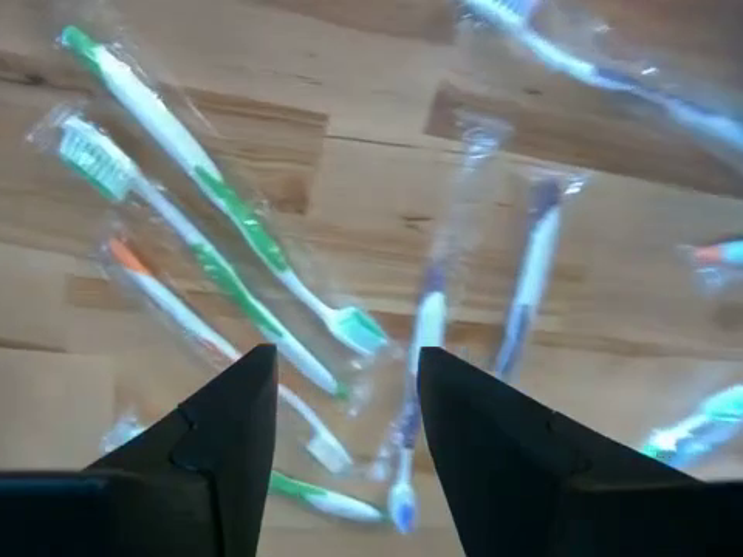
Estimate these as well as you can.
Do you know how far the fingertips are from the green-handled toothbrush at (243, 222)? 111 mm.
